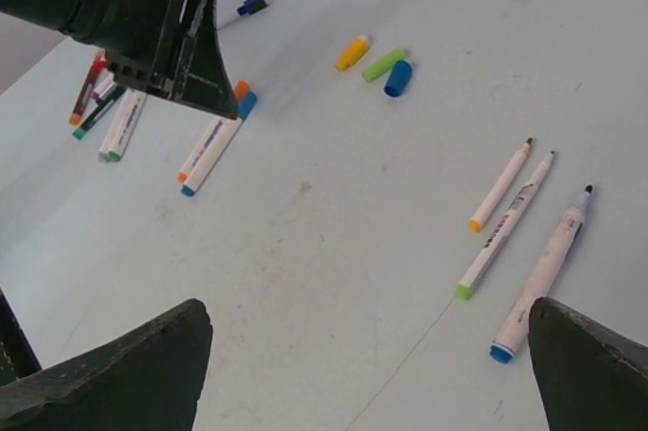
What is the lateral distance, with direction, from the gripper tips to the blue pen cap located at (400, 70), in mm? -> Maybe 28 millimetres to the right.
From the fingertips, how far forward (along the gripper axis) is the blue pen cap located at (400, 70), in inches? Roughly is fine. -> I'd say 14 inches.
